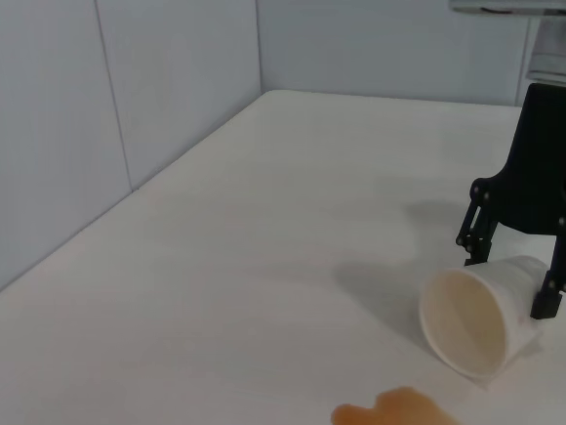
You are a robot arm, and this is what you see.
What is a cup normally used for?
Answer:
It's used for holding drinks.
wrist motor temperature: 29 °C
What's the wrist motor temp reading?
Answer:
29 °C
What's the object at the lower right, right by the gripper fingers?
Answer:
a cup lying on its side
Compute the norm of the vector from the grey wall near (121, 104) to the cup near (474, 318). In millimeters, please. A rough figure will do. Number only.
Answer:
427
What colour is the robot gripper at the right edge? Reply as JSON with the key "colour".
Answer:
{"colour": "black"}
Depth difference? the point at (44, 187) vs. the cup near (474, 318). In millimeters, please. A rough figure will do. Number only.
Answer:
131
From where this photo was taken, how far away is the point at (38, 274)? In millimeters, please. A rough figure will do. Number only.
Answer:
541
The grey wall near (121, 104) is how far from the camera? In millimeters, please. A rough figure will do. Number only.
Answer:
645
